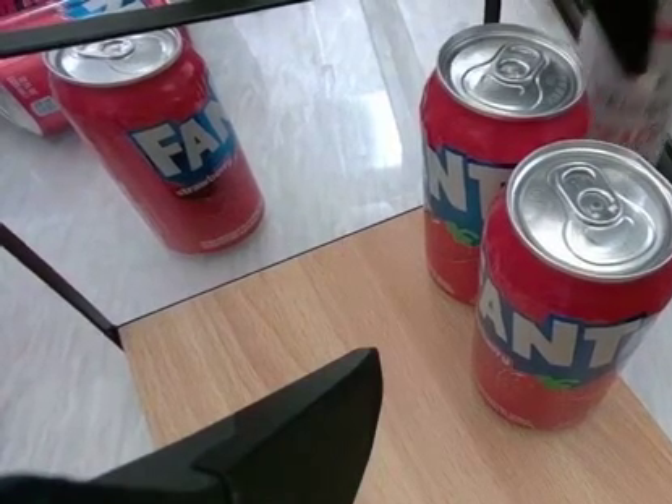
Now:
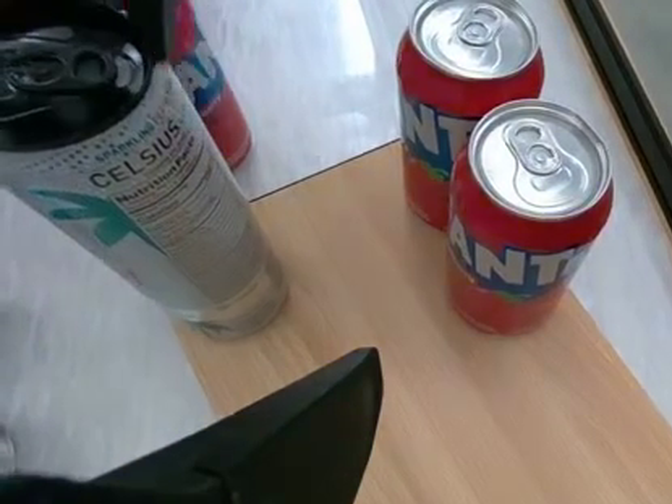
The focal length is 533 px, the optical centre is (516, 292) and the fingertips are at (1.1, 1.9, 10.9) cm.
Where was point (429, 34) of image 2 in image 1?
[459, 73]
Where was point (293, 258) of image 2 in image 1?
[295, 334]
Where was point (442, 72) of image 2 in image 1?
[473, 110]
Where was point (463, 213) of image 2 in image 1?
[499, 274]
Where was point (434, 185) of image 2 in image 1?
[461, 250]
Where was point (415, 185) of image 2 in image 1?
[438, 252]
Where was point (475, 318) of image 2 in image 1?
[507, 409]
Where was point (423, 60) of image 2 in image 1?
[451, 98]
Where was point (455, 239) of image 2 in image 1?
[487, 310]
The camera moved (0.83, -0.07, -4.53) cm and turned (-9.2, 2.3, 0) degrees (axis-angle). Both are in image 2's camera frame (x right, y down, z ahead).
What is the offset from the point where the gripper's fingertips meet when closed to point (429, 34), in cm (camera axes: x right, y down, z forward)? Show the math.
In image 1: (459, 73)
Lens distortion: small
Corrected for the turn = (459, 73) rotated by (9.2, -2.3, 0) degrees = (431, -37)
Shift in y = -37 - 34 = -71 px
Pixels from centre = -37 - 292 = -329 px
Depth = (focal length * move down - pixels from centre * move ahead) / shift = (533 * (-0.07) - (-329) * (-4.53)) / (-71) = (-37.31 - 1490.37) / (-71) = -1527.68 / (-71) = 21.5 cm
Right of the camera = (x - centre x) * depth / focal length = (429 - 516) * 21.5 / 533 = -3.5 cm
Down from the camera = (y - centre y) * depth / focal length = (34 - 292) * 21.5 / 533 = -10.4 cm
From the fingertips = (right, down, depth) - fingertips = (-3.5, -10.4, 21.5) - (1.1, 1.9, 10.9) = (-4.6, -12.3, 10.6) cm
Between the fingers? no
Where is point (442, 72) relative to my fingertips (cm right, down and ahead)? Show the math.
In image 1: (473, 110)
Lens distortion: small
Corrected for the turn = (473, 110) rotated by (9.2, -2.3, 0) degrees = (447, 7)
Shift in y = 7 - 72 = -65 px
Pixels from centre = 7 - 292 = -285 px
Depth = (focal length * move down - pixels from centre * move ahead) / shift = (533 * (-0.07) - (-285) * (-4.53)) / (-65) = (-37.31 - 1291.05) / (-65) = -1328.36 / (-65) = 20.4 cm
Right of the camera = (x - centre x) * depth / focal length = (442 - 516) * 20.4 / 533 = -2.8 cm
Down from the camera = (y - centre y) * depth / focal length = (72 - 292) * 20.4 / 533 = -8.4 cm
From the fingertips = (right, down, depth) - fingertips = (-2.8, -8.4, 20.4) - (1.1, 1.9, 10.9) = (-3.9, -10.3, 9.5) cm
Between the fingers? no
